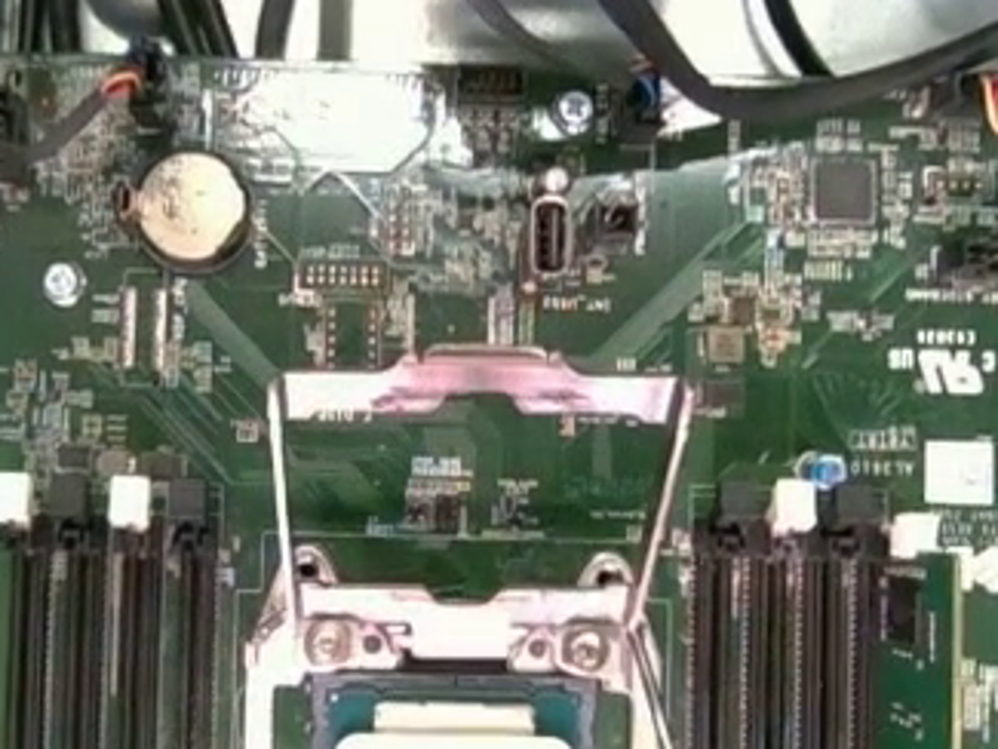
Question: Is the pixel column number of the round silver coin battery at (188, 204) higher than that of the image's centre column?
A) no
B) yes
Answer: A

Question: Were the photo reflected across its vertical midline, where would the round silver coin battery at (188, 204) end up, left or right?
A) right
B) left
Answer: A

